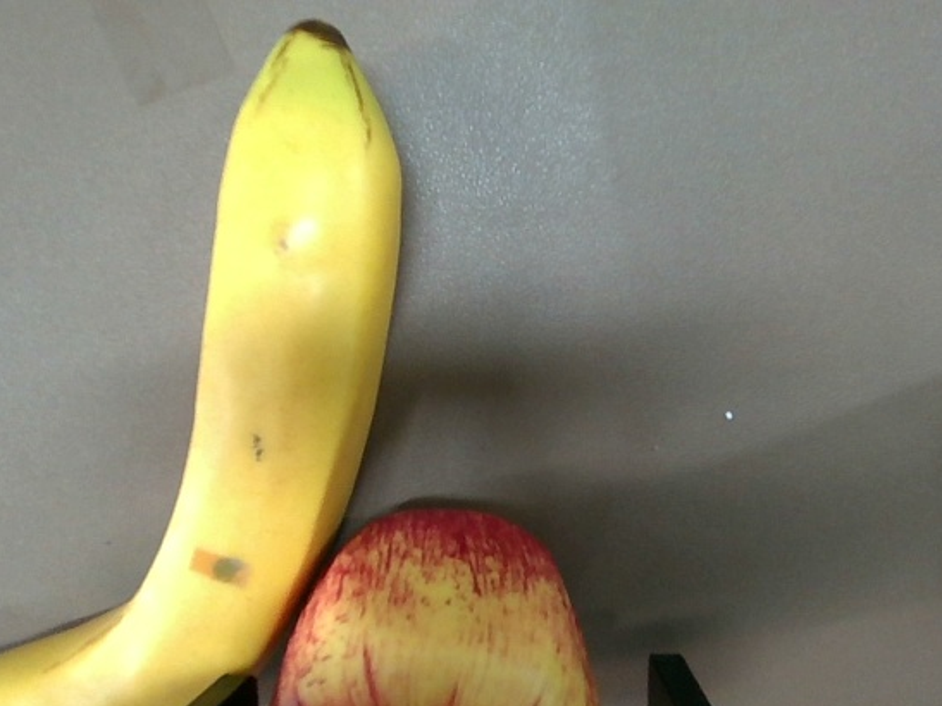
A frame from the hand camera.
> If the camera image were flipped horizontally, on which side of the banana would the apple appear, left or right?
left
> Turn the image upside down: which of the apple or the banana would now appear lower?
the banana
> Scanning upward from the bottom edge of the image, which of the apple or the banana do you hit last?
the banana
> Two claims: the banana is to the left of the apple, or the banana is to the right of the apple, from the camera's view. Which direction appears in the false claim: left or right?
right
